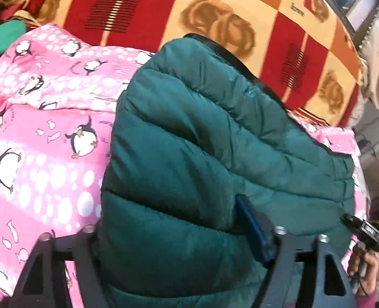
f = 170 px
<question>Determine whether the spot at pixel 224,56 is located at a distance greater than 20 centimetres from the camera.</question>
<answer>No</answer>
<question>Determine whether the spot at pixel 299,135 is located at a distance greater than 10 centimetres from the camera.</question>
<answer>Yes</answer>
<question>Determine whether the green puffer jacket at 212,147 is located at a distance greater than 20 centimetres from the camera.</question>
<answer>No</answer>
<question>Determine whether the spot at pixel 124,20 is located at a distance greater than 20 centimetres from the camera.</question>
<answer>Yes</answer>
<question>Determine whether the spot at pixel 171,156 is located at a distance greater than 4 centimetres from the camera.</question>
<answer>Yes</answer>
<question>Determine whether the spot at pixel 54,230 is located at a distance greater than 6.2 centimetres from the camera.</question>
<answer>Yes</answer>
